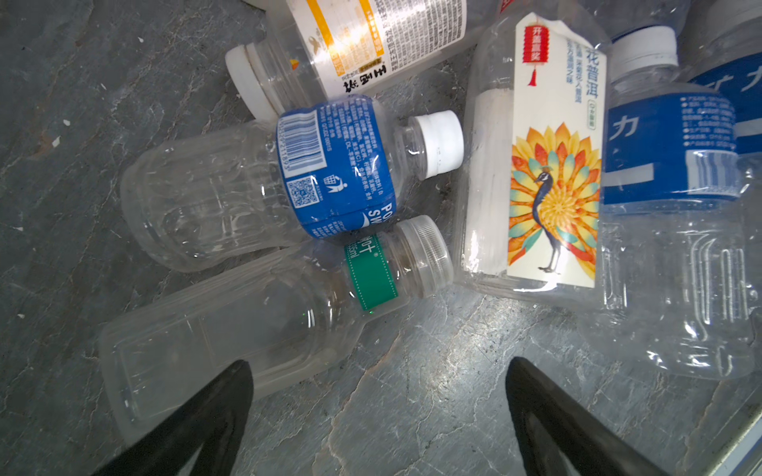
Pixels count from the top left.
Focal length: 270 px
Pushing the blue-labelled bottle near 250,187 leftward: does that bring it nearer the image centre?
no

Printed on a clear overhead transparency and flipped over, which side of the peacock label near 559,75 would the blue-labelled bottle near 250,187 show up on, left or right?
right

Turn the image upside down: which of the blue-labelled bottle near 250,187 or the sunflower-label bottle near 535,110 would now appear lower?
the sunflower-label bottle

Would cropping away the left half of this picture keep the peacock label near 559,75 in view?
yes

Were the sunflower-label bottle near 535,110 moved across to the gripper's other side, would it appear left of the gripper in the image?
yes

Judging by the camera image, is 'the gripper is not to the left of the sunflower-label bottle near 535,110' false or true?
false

